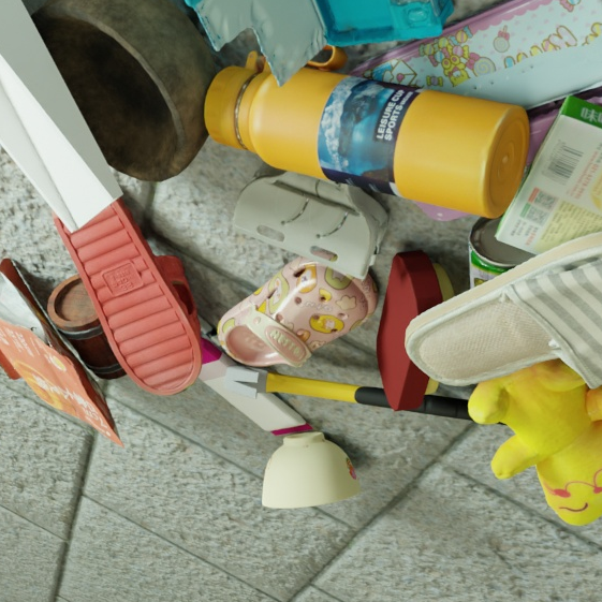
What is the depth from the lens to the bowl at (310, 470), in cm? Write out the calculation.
Edges: (262, 484), (359, 484)
Real size parallel to the image plane ~ 11.5 cm
Apparent size = 359 - 262 = 97 px
Focal length ~ 980 px
Depth = focal length * real size / apparent size = 980 * 11.5 / 97 = 116.2 cm
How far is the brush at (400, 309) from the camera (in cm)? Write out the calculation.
Edges: (423, 251), (397, 410)
Real size parallel to the image plane ~ 14.6 cm
Apparent size = sqrt((423 - 397)**2 + (410 - 251)**2) = 161 px
Depth = focal length * real size / apparent size = 980 * 14.6 / 161 = 88.9 cm
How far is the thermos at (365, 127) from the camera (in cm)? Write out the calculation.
Edges: (203, 105), (524, 166)
Real size parallel to the image plane ~ 23.4 cm
Apparent size = sqrt((524 - 203)**2 + (166 - 105)**2) = 327 px
Depth = focal length * real size / apparent size = 980 * 23.4 / 327 = 70.1 cm
